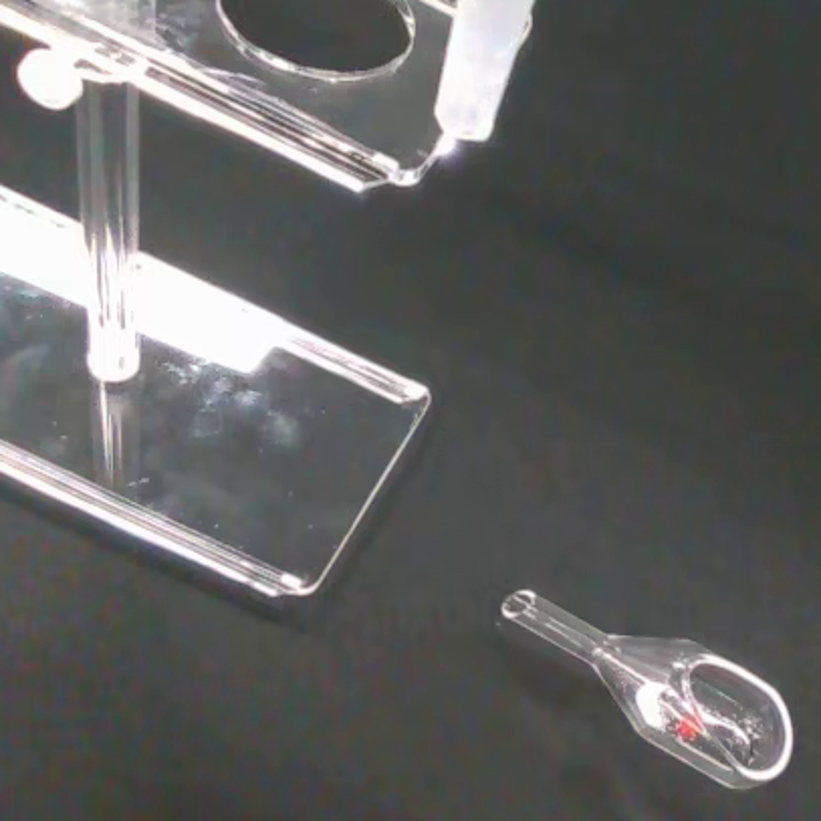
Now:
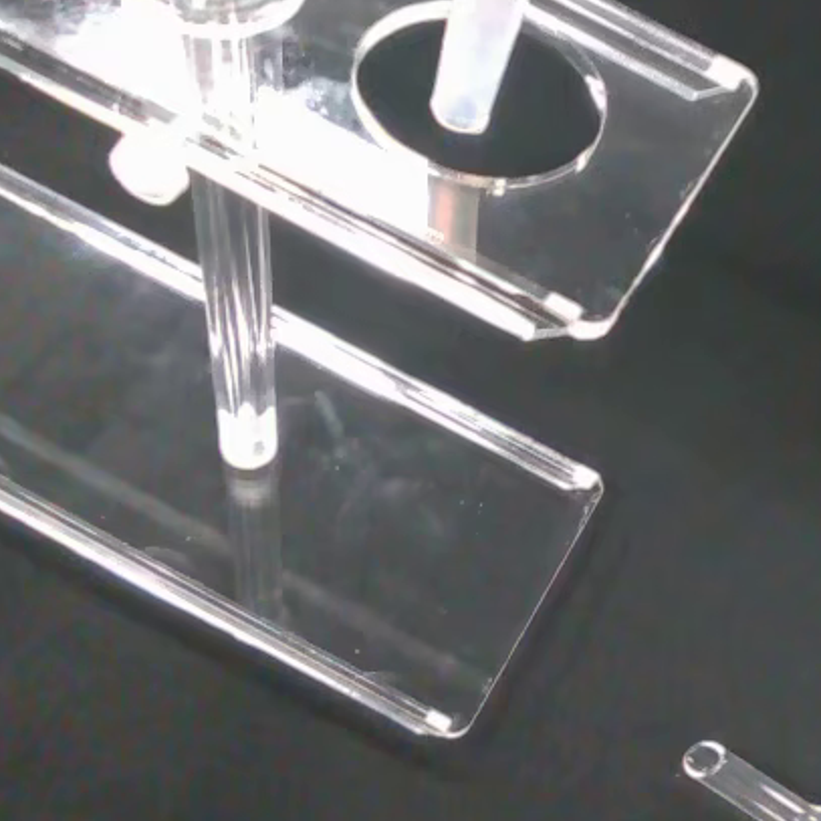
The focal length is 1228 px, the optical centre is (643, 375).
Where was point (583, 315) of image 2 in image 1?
[400, 167]
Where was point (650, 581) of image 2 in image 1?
[472, 473]
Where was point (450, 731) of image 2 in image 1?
[301, 588]
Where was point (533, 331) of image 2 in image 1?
[362, 185]
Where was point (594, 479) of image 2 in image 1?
[422, 392]
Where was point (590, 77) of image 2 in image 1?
[401, 7]
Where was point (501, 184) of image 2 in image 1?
[334, 76]
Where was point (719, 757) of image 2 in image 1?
[530, 601]
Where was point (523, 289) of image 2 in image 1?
[354, 148]
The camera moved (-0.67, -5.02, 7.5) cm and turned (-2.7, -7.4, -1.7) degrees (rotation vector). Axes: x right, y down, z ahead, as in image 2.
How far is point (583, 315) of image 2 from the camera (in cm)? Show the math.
In image 1: (400, 167)
Lens distortion: small
Without the rotation = (400, 167) rotated by (2.7, 7.4, 1.7) degrees = (567, 106)
Disparity in y = 106 - 315 = -209 px
Pixels from centre = 106 - 375 = -269 px
Depth = (focal length · move down - pixels from centre · move ahead) / disparity = (1228 · (-5.02) - (-269) · 7.5) / (-209) = (-6164.56 - (-2017.5)) / (-209) = -4147.06 / (-209) = 19.8 cm
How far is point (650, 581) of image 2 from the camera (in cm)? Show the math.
In image 1: (472, 473)
Lens distortion: small
Without the rotation = (472, 473) rotated by (2.7, 7.4, 1.7) degrees = (630, 411)
Disparity in y = 411 - 581 = -170 px
Pixels from centre = 411 - 375 = 36 px
Depth = (focal length · move down - pixels from centre · move ahead) / disparity = (1228 · (-5.02) - 36 · 7.5) / (-170) = (-6164.56 - 270) / (-170) = -6434.56 / (-170) = 37.9 cm
